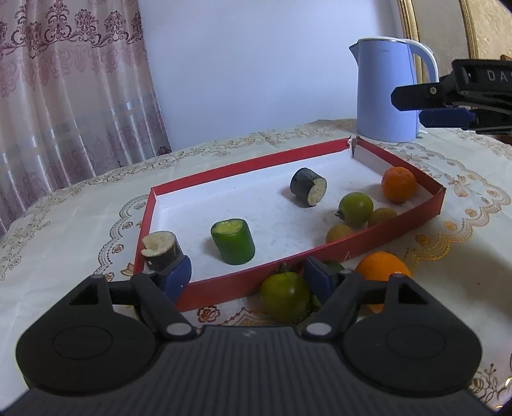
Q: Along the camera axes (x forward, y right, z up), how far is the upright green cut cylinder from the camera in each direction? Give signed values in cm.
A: (19.2, -1.4, -3.1)
